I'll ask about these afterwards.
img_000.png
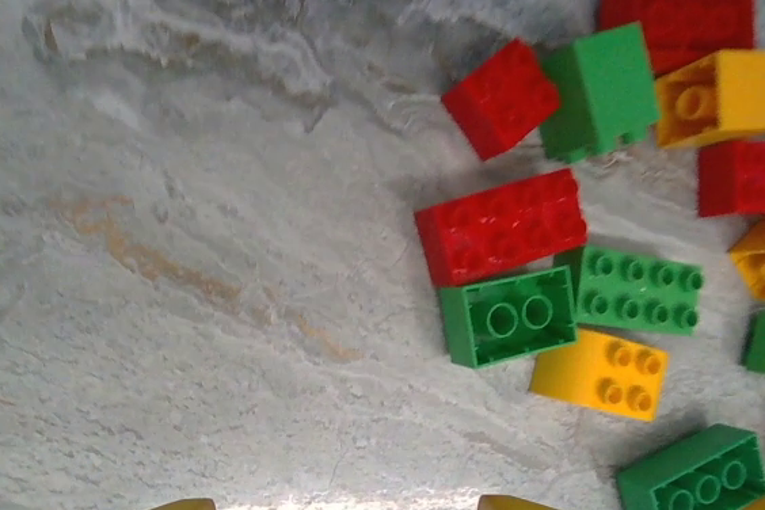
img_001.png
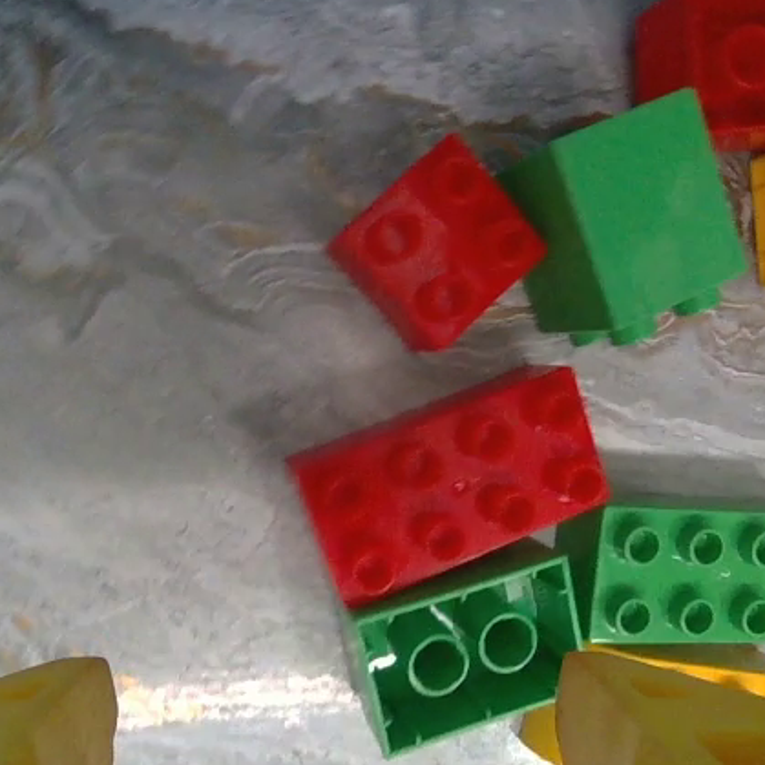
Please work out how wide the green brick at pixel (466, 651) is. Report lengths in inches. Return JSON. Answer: {"value_in": 1.3}
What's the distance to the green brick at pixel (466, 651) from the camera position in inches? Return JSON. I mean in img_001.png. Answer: {"value_in": 6.3}
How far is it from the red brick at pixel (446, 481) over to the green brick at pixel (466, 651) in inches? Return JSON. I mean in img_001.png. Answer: {"value_in": 1.6}
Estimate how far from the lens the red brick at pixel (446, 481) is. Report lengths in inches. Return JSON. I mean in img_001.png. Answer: {"value_in": 5.8}
